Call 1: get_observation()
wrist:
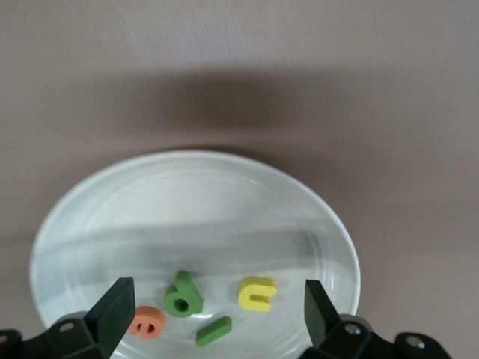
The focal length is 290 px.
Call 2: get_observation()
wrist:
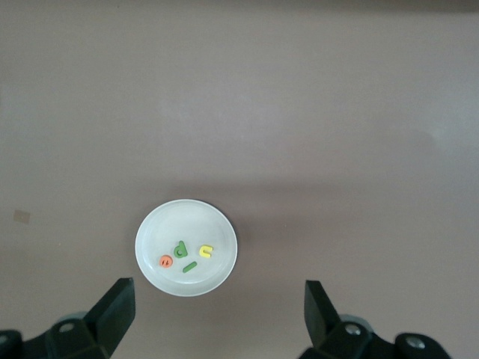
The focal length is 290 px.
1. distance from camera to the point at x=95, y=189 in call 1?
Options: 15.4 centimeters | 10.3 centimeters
15.4 centimeters
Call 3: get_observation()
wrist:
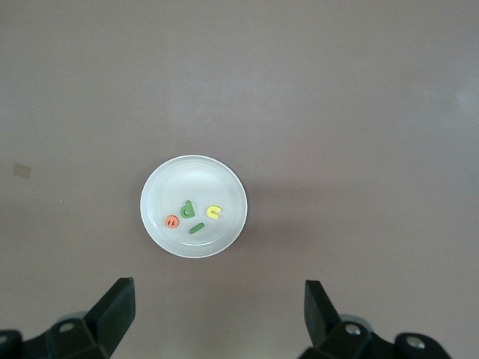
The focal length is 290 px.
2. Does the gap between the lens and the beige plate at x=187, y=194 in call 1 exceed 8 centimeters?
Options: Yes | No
Yes
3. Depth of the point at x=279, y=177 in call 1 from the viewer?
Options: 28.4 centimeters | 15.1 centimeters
15.1 centimeters
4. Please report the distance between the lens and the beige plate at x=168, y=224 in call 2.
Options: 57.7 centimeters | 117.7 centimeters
57.7 centimeters
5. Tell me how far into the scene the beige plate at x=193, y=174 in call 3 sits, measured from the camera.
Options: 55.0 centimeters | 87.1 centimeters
55.0 centimeters
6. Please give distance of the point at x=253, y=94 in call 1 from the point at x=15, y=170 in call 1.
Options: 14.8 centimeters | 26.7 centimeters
14.8 centimeters
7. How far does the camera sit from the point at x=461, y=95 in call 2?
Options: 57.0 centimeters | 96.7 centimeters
57.0 centimeters
